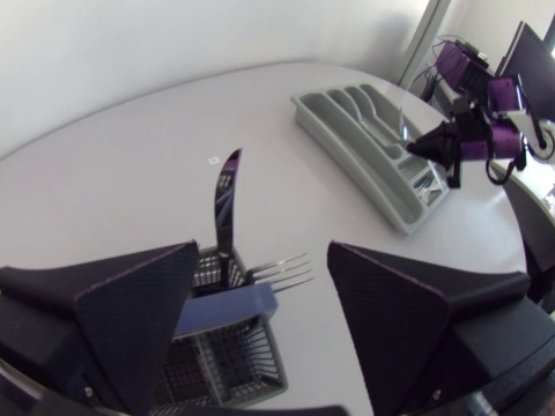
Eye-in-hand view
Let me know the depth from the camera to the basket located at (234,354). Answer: about 29.1 cm
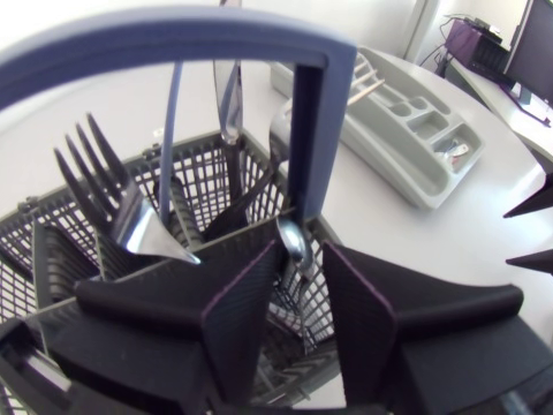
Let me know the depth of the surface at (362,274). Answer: about 6.5 cm
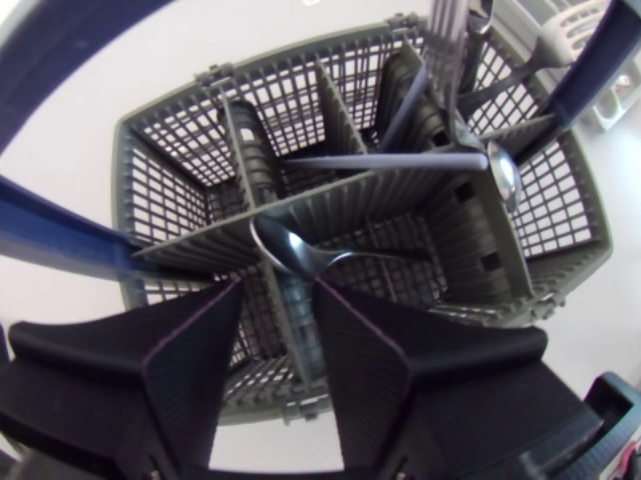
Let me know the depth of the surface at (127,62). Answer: about 27.6 cm
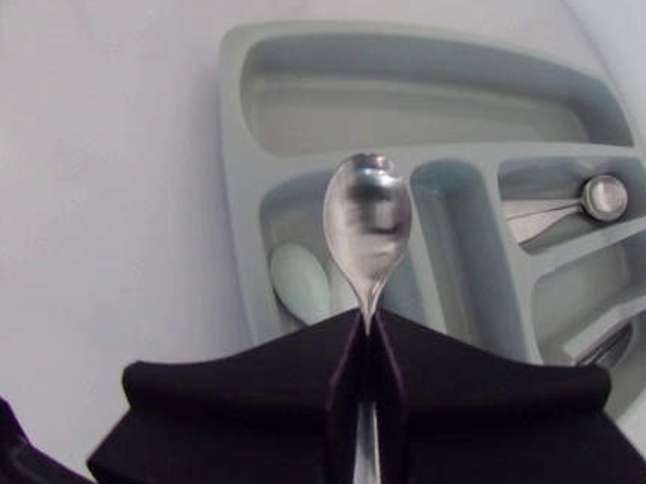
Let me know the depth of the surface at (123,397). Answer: about 13.0 cm
